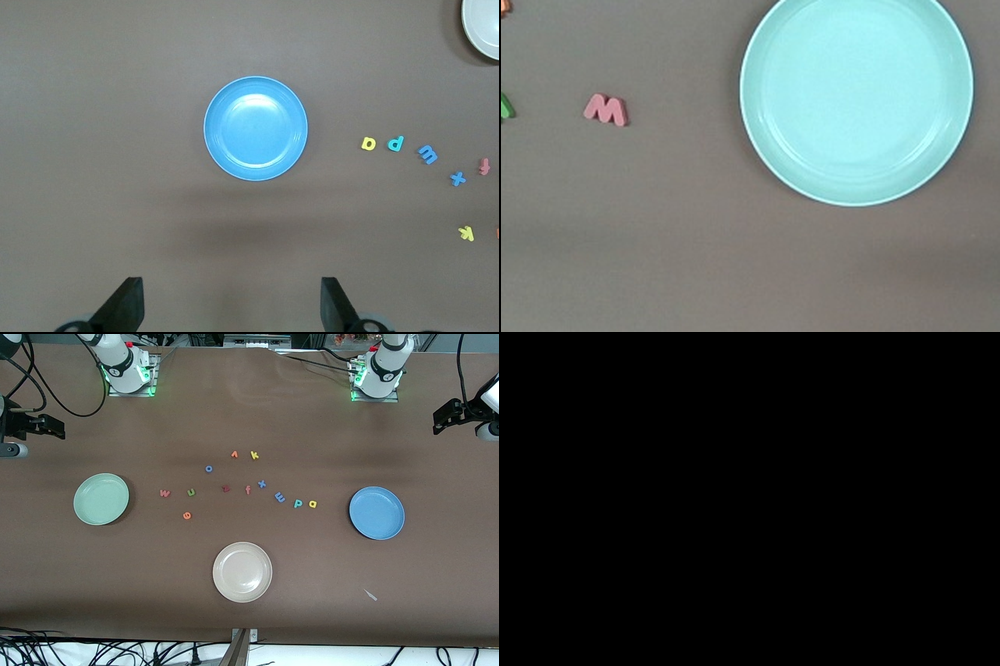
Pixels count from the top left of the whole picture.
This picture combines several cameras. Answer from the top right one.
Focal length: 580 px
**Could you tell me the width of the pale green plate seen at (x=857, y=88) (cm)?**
19.9

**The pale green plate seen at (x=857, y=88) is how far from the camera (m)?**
0.507

